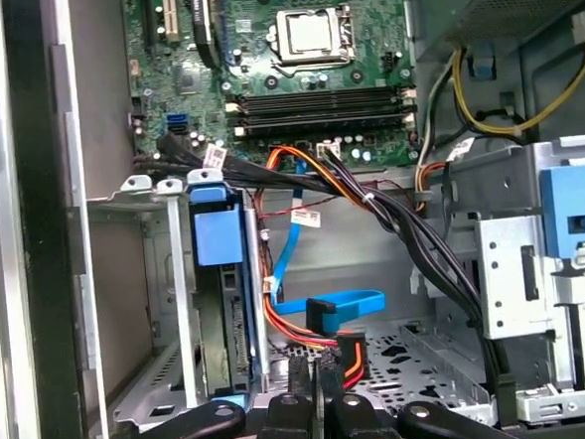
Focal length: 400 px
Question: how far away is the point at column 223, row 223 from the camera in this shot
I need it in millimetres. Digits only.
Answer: 196

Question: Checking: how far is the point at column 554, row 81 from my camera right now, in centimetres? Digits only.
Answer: 32.6

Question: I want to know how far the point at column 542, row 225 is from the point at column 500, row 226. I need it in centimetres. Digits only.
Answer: 2.4

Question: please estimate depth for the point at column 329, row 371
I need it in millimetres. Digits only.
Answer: 141

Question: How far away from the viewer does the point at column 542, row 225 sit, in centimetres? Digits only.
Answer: 20.2

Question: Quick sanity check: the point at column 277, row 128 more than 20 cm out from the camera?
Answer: yes

